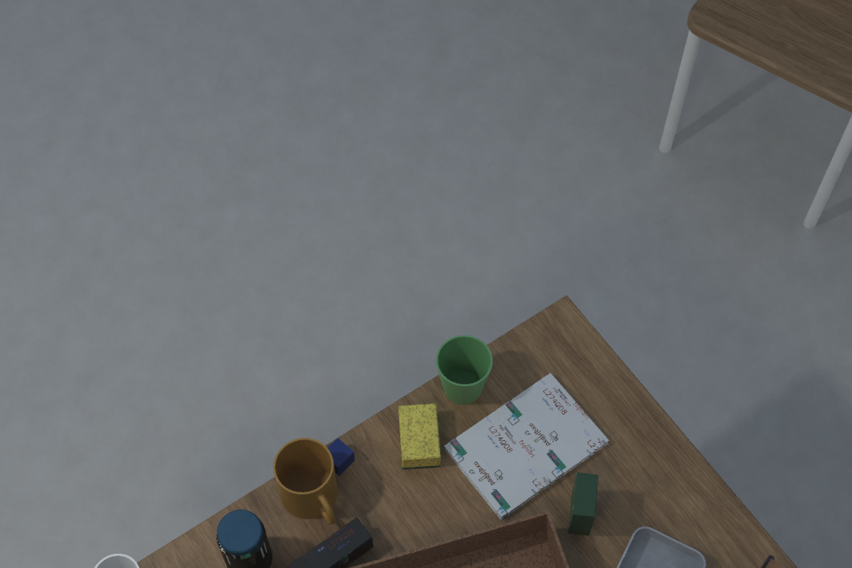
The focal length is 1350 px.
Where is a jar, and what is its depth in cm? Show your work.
Location: (243, 540)
Edge pixels: (216, 538), (267, 538)
Size in pixels = 267 - 216 = 51 px
Actual size ≈ 7.0 cm
Distance = focal length * actual size / size in pixels = 1350 * 7.0 / 51 = 185.3 cm
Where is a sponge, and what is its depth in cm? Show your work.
Location: (419, 436)
Edge pixels: (417, 405), (421, 468)
Size in pixels = sqrt((421 - 417)^2 + (468 - 405)^2) = 63 px
Actual size ≈ 9.6 cm
Distance = focal length * actual size / size in pixels = 1350 * 9.6 / 63 = 205.7 cm
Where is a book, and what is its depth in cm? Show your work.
Location: (525, 445)
Edge pixels: (472, 483), (578, 406)
Size in pixels = sqrt((578 - 472)^2 + (483 - 406)^2) = 131 px
Actual size ≈ 20.8 cm
Distance = focal length * actual size / size in pixels = 1350 * 20.8 / 131 = 214.4 cm
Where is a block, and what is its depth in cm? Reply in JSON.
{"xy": [341, 455], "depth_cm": 203.5}
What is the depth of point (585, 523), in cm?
196.3
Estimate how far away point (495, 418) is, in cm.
208.8
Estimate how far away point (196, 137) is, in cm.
324.3
